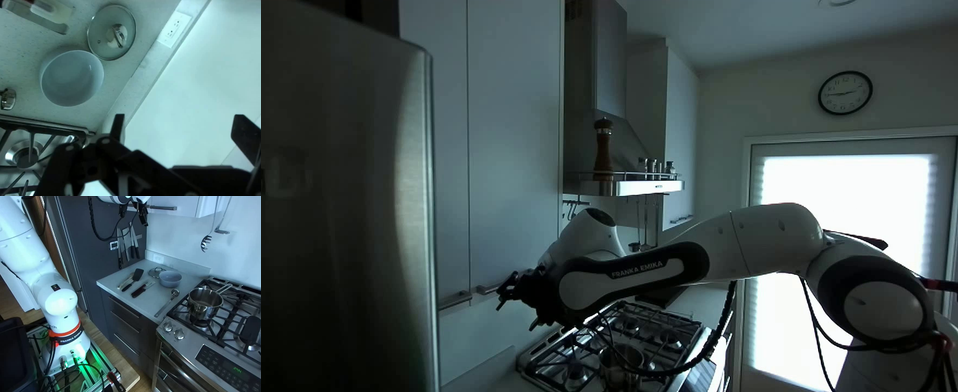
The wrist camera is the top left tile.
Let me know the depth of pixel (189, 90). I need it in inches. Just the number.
24.4
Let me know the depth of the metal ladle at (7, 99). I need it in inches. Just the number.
20.1
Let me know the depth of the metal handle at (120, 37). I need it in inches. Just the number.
23.7
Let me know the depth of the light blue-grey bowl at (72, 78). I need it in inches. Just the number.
24.3
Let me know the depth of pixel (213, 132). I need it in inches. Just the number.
21.4
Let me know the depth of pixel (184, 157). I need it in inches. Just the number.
22.7
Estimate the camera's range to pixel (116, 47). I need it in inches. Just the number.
25.0
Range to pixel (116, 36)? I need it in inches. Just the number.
23.9
